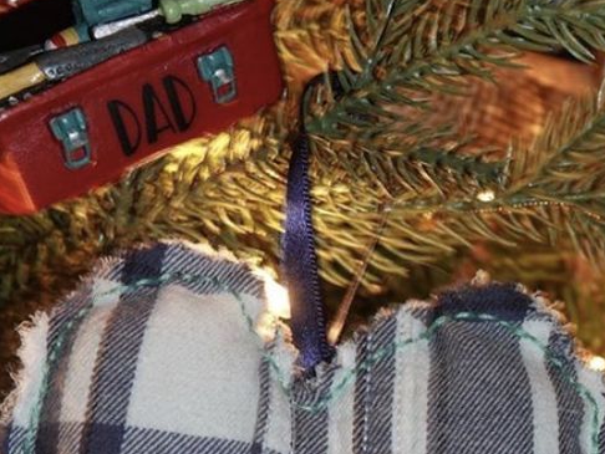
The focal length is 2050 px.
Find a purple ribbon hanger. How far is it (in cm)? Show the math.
Location: (304, 249)
Edge pixels: (308, 82), (308, 372)
Apparent size = 372 - 82 = 290 px
Real size ≈ 6.2 cm
Distance from the camera = focal length × real size / apparent size = 2050 × 6.2 / 290 = 43.8 cm
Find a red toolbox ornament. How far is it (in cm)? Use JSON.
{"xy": [107, 56], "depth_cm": 42.6}
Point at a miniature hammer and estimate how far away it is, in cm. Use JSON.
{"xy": [8, 86], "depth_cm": 41.6}
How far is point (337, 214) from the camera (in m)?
0.454
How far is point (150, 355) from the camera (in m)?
0.416
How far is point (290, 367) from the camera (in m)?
0.427
